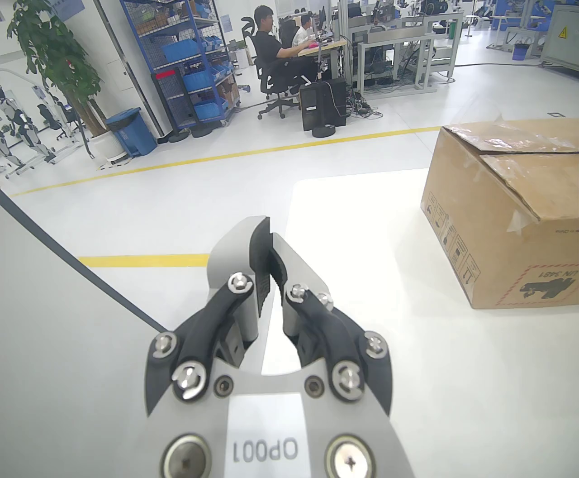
the surface at (136, 136) depth value - 276 centimeters
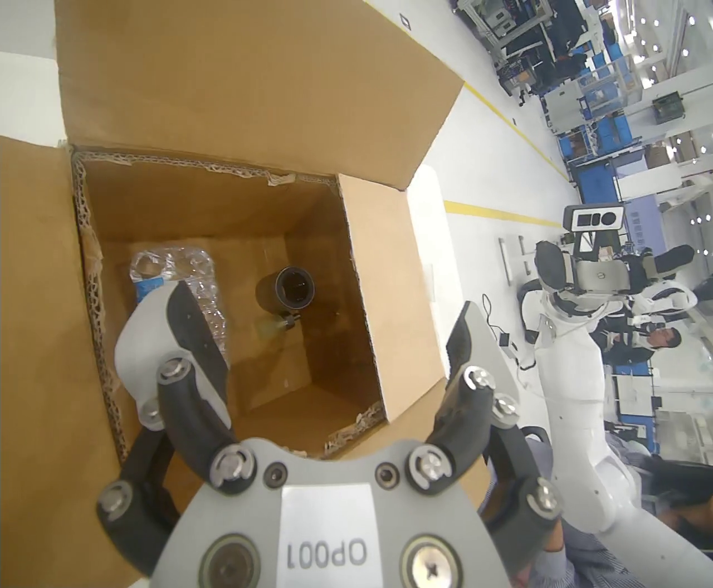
the bottle at (186, 269) depth value - 29 centimeters
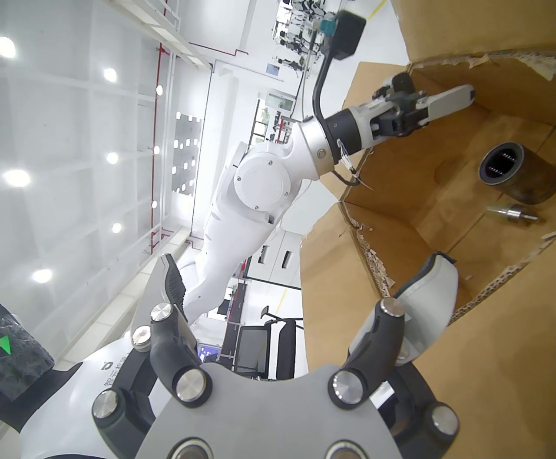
the surface at (425, 81) depth value - 27 centimeters
